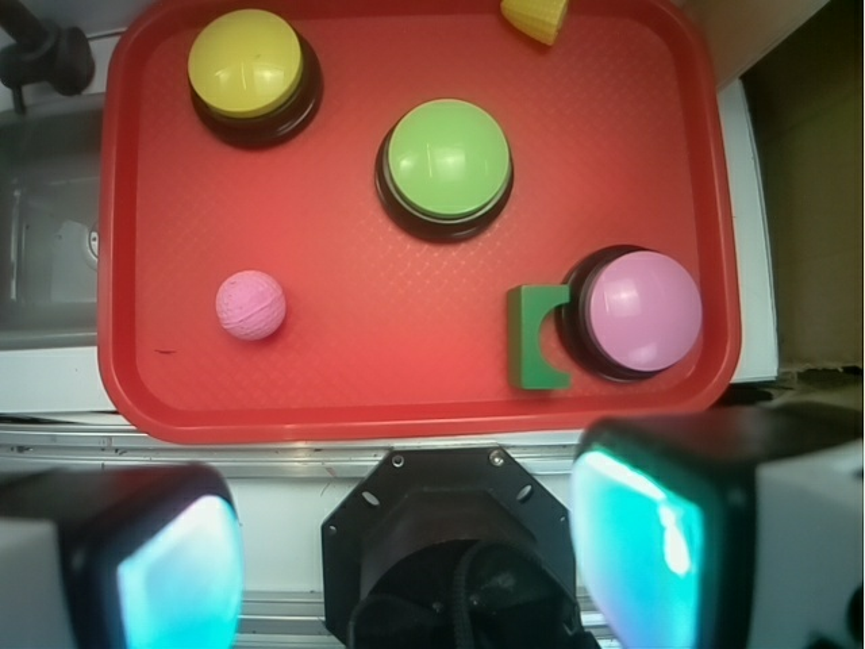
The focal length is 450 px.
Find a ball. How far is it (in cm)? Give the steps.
Location: (253, 304)
Edge pixels: (215, 306), (285, 306)
Span in pixels = 285 - 215 = 70 px
Real span ≈ 4.1 cm
Depth = focal length · real span / span in pixels = 450 · 4.1 / 70 = 26.4 cm
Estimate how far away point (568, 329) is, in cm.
28.2
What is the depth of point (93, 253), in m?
0.30
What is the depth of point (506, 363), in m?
0.30
